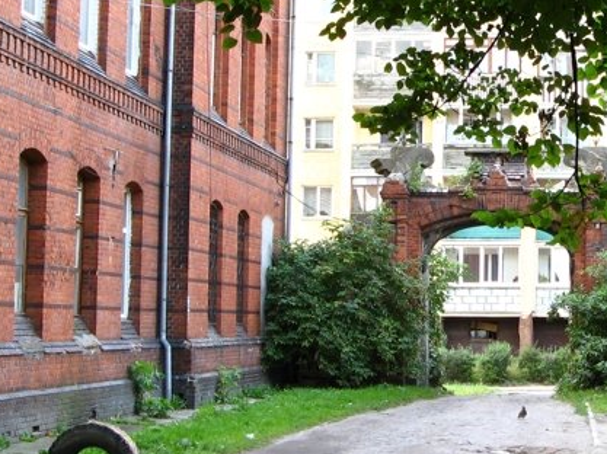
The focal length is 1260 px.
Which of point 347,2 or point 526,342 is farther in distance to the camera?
point 526,342

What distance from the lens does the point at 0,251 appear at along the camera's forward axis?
55.2ft

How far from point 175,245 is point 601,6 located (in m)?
15.0

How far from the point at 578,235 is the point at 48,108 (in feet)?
33.7

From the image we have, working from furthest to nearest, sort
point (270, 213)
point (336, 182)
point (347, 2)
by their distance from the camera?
point (336, 182), point (270, 213), point (347, 2)

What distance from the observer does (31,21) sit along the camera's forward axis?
18127 mm

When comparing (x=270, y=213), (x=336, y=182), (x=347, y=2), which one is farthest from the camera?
(x=336, y=182)

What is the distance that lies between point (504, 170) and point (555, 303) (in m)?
4.05

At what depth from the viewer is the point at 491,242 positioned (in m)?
50.2

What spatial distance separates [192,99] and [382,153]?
21937 mm

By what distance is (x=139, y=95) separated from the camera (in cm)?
2182

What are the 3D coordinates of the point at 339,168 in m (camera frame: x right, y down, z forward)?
(1.42, -2.29, 49.06)

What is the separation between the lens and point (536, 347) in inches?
1905

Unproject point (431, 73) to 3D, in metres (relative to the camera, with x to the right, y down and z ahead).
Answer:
(1.03, -1.24, 10.11)

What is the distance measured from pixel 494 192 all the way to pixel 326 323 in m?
6.02

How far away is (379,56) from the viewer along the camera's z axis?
162 ft

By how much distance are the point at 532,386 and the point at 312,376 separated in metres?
14.3

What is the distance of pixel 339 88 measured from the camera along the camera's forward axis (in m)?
49.0

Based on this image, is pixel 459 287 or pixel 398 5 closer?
pixel 398 5

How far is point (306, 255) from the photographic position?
30.1 metres

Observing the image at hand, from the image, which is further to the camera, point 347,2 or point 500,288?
point 500,288

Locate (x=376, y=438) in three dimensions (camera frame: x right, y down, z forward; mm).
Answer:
(1074, 3092, 18586)

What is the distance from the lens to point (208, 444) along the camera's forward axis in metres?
16.4
